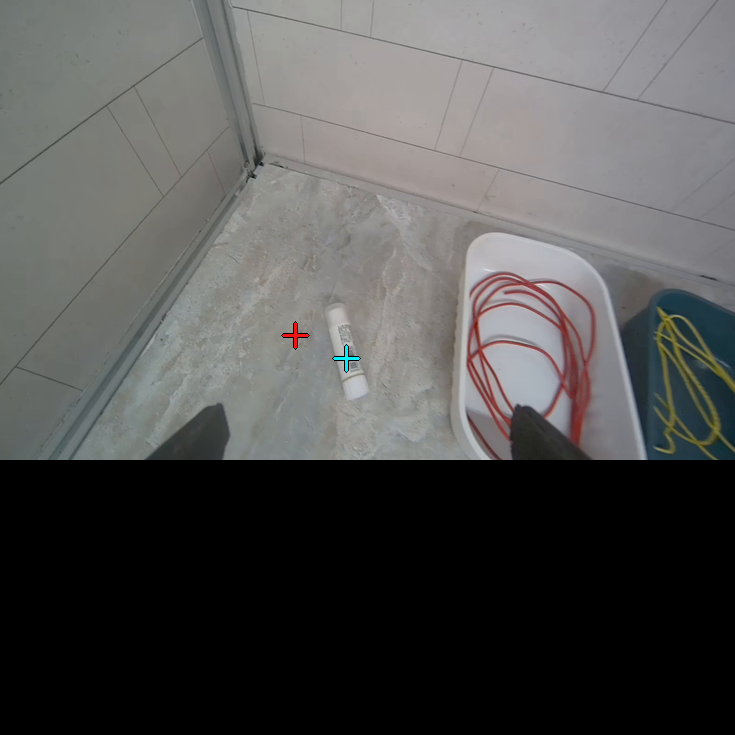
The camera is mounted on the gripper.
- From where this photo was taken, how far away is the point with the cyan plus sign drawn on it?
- 324 mm
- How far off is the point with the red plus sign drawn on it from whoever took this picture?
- 357 mm
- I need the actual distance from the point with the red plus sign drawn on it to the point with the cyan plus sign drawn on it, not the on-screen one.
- 71 mm
